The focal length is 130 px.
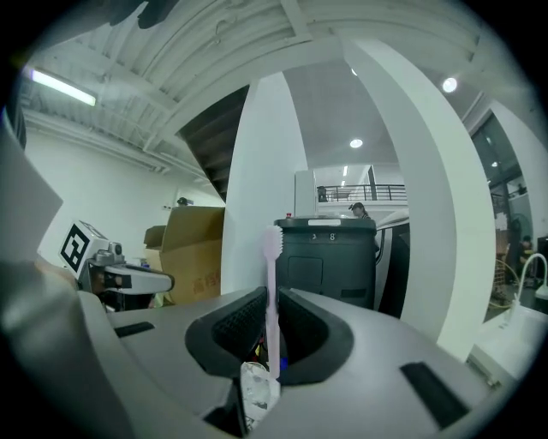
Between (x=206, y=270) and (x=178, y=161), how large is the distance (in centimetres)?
251.3

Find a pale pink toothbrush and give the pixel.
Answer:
(272, 283)

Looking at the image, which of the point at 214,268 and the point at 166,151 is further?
the point at 166,151

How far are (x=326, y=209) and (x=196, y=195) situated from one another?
17.979 feet

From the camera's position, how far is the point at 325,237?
54.8 cm

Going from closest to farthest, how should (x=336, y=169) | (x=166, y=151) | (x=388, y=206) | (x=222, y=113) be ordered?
(x=222, y=113)
(x=166, y=151)
(x=388, y=206)
(x=336, y=169)

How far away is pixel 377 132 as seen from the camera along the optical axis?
3.589 m

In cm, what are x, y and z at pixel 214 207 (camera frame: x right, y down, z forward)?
(-31.7, -6.8, 63.4)

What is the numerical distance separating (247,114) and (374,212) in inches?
233.58

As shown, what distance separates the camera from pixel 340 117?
337.8 cm

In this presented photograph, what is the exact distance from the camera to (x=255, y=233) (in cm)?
83.1

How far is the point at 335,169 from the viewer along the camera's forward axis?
564.0 centimetres

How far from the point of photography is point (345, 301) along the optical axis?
47.0 cm

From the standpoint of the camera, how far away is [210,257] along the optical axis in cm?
75.7

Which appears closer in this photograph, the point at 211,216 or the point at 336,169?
the point at 211,216

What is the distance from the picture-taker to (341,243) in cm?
52.4

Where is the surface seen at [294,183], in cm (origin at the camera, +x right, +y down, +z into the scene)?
(27.1, -53.3, 180.4)

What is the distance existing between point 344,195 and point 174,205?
6665 millimetres
